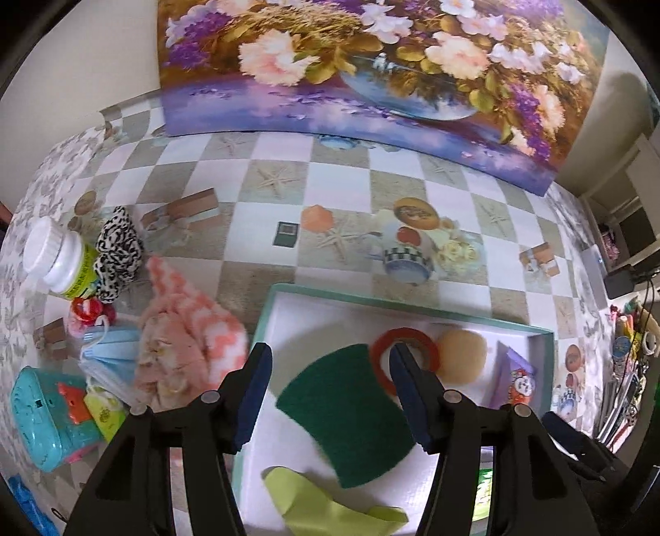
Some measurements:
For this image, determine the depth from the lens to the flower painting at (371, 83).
About 21.2 centimeters
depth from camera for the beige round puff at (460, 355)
About 18.5 centimeters
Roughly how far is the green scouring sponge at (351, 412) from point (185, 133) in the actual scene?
About 36.7 centimeters
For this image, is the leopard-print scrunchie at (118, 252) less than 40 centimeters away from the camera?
Yes
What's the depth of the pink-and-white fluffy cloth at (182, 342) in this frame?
About 14.5 centimeters
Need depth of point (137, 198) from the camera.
About 22.2 centimeters
